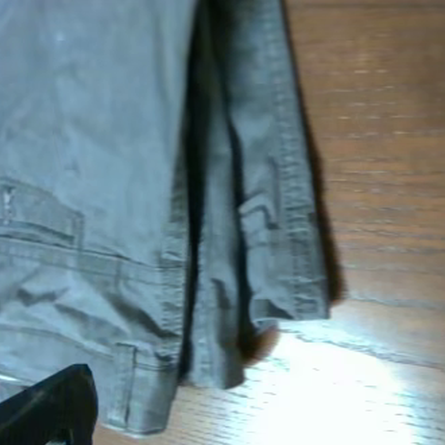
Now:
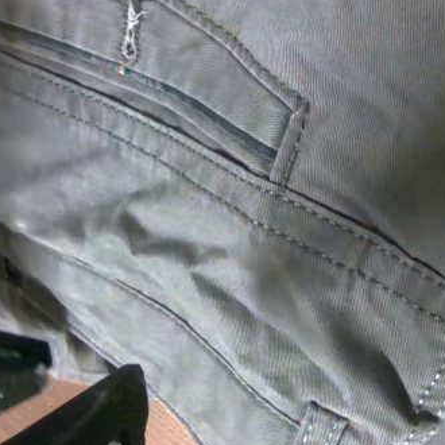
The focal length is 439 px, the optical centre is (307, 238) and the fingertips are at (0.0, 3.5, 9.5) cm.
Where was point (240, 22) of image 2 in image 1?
[52, 189]
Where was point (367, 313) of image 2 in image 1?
[128, 293]
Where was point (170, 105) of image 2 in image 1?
[33, 231]
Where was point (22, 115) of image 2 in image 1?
out of view
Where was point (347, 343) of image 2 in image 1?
[124, 310]
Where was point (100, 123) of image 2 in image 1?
[0, 250]
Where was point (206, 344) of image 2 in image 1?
[70, 340]
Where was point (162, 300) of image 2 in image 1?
[45, 328]
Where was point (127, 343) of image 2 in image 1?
[36, 364]
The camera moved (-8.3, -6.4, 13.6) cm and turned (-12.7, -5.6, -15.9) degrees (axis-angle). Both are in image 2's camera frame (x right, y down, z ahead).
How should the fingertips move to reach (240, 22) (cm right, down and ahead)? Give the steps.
Same point in image 1: (52, 189)
Lens distortion: small
Corrected for the turn = (52, 189) rotated by (12.7, 5.6, 15.9) degrees = (128, 27)
Shift in x = 128 − 240 = -112 px
Pixels from centre = 128 − 307 = -179 px
Depth = (focal length × move right − pixels from centre × move ahead) / shift = (439 × (-8.3) − (-179) × 13.6) / (-112) = (-3643.7 − (-2434.4)) / (-112) = -1209.3 / (-112) = 10.8 cm
Right of the camera = (x − centre x) × depth / focal length = (240 − 307) × 10.8 / 439 = -1.6 cm
Down from the camera = (y − centre y) × depth / focal length = (22 − 238) × 10.8 / 439 = -5.3 cm
From the fingertips = (right, down, depth) − fingertips = (-1.6, -5.3, 10.8) − (0.0, 3.5, 9.5) = (-1.6, -8.8, 1.3) cm
Between the fingers? no
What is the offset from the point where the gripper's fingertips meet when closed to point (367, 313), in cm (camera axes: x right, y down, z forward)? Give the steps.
Same point in image 1: (128, 293)
Lens distortion: small
Corrected for the turn = (128, 293) rotated by (12.7, 5.6, 15.9) degrees = (180, 152)
Shift in x = 180 − 367 = -187 px
Pixels from centre = 180 − 307 = -127 px
Depth = (focal length × move right − pixels from centre × move ahead) / shift = (439 × (-8.3) − (-127) × 13.6) / (-187) = (-3643.7 − (-1727.2)) / (-187) = -1916.5 / (-187) = 10.2 cm
Right of the camera = (x − centre x) × depth / focal length = (367 − 307) × 10.2 / 439 = 1.4 cm
Down from the camera = (y − centre y) × depth / focal length = (313 − 238) × 10.2 / 439 = 1.7 cm
From the fingertips = (right, down, depth) − fingertips = (1.4, 1.7, 10.2) − (0.0, 3.5, 9.5) = (1.4, -1.8, 0.7) cm
Between the fingers? maybe
